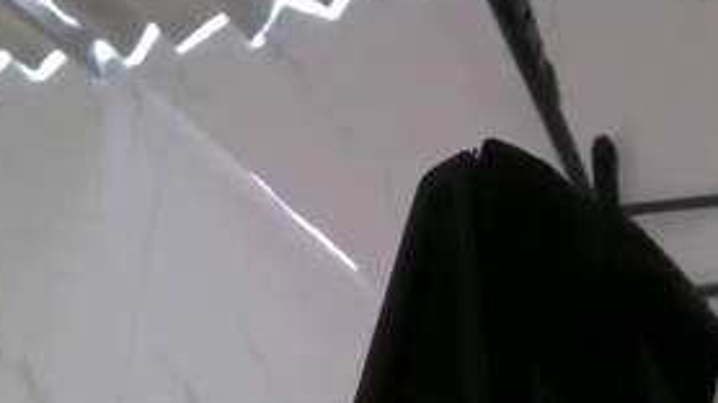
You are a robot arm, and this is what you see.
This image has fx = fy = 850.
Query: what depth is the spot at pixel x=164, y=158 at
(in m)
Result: I'd say 1.69 m.
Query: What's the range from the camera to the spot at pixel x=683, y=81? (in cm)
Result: Approximately 133 cm.
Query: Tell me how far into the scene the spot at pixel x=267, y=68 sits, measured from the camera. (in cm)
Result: About 168 cm.
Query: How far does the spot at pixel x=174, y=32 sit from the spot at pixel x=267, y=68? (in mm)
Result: approx 241 mm
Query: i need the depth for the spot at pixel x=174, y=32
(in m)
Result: The depth is 1.78 m.
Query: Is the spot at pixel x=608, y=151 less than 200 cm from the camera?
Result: Yes
